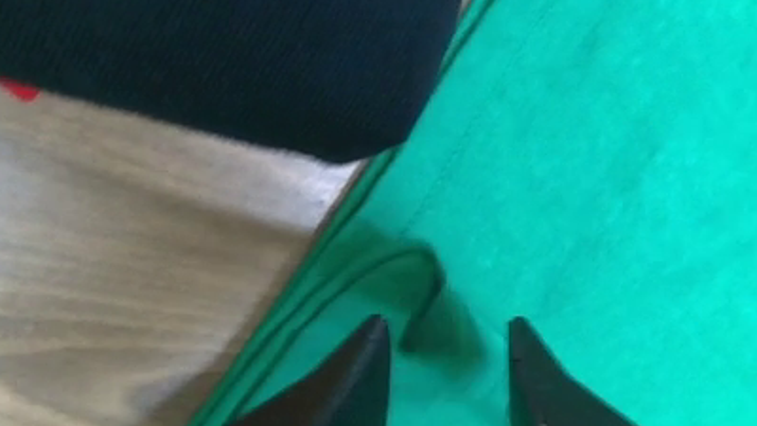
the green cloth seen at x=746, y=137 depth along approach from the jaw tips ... 8.8cm.
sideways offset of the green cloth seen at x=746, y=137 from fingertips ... Right: 8.9cm.
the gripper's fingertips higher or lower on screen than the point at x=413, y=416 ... Higher.
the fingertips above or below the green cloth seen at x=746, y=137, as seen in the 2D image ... Below.
